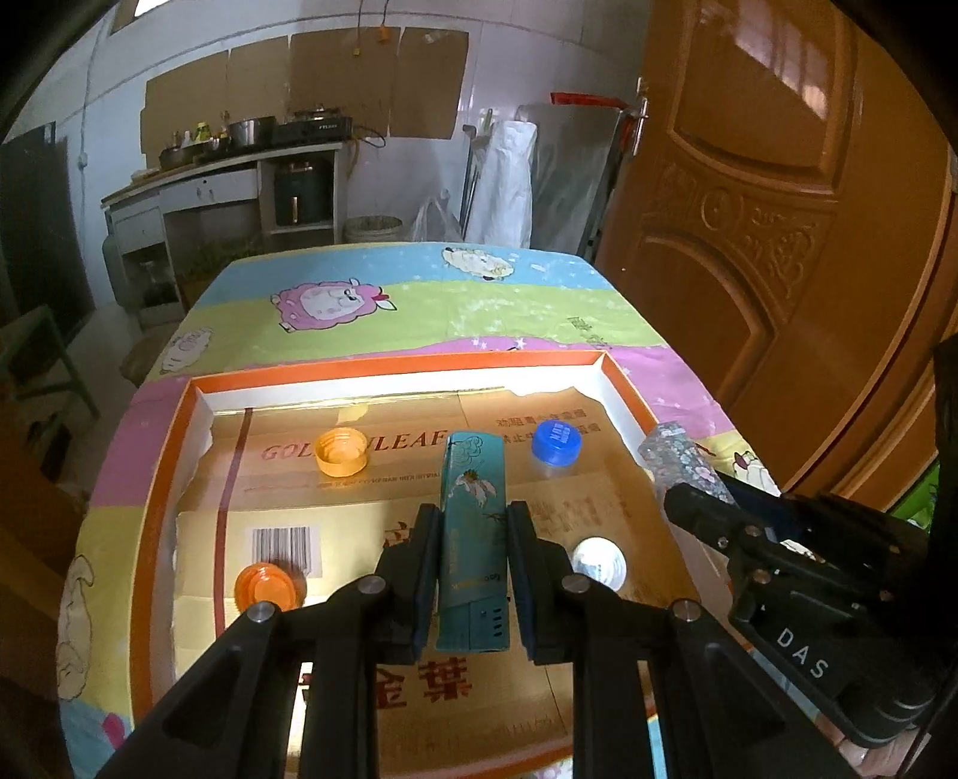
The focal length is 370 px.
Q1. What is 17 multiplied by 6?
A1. 17 multiplied by 6 is 102.

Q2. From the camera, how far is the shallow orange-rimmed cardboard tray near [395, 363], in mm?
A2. 227

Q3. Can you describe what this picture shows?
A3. A black two-jawed gripper is in front of a teal box and some colourful bottle caps on a cardboard-lined board, on a table with a cartoon sheep cloth, with a cooking area and a wooden door behind.

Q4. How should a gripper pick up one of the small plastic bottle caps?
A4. Close the jaws gently around its ridged sides so it doesn't slip or get squashed.

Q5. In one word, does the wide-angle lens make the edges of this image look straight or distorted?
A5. Distorted

